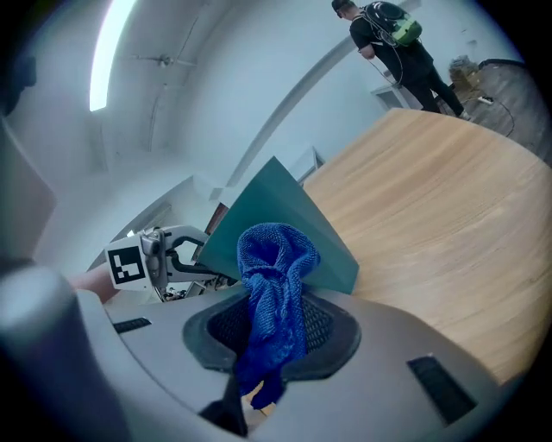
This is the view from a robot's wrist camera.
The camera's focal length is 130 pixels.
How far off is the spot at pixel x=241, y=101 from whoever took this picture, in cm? 156 cm.
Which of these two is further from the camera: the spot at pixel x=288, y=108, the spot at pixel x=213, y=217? The spot at pixel x=213, y=217.
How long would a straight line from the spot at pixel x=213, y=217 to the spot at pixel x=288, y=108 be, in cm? 318 cm.
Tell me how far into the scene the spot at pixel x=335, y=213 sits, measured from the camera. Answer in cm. 45 cm.
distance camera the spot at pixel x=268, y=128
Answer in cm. 185 cm.
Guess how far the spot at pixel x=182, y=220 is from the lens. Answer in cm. 397 cm.
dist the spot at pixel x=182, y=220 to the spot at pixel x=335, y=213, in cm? 485 cm.
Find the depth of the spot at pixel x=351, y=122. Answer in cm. 148 cm.
